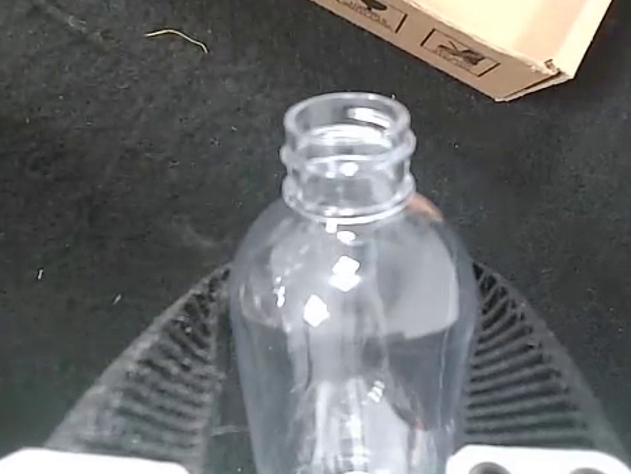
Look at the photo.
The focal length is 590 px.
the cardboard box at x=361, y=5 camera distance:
19 centimeters
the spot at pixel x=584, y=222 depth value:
22 centimeters
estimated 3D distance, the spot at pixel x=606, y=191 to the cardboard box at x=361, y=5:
11 centimeters
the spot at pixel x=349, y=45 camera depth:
21 centimeters
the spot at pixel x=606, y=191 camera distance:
22 centimeters
